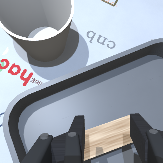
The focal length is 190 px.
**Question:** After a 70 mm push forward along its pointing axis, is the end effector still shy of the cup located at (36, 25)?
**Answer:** Yep.

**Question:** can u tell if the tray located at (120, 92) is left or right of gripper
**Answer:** Right.

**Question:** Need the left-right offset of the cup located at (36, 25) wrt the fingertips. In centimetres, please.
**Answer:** Left: 9.4 cm.

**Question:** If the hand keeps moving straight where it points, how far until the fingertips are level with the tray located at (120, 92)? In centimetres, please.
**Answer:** 13.6 cm.

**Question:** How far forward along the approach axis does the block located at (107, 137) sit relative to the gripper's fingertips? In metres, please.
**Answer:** 0.080 m.

